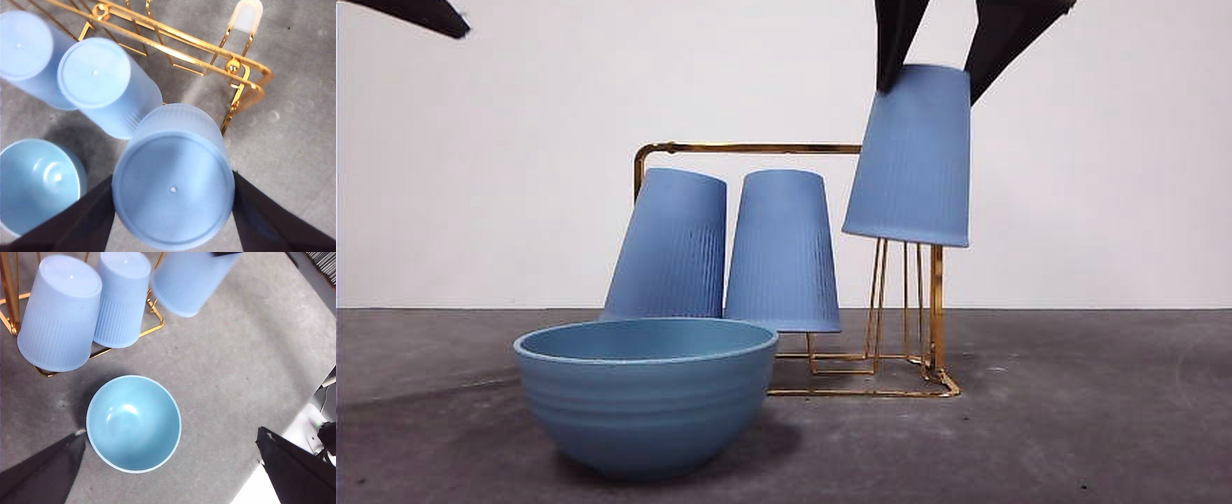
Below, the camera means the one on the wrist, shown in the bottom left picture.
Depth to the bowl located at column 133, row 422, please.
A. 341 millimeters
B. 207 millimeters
A
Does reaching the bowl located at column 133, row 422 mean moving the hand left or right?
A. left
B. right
A
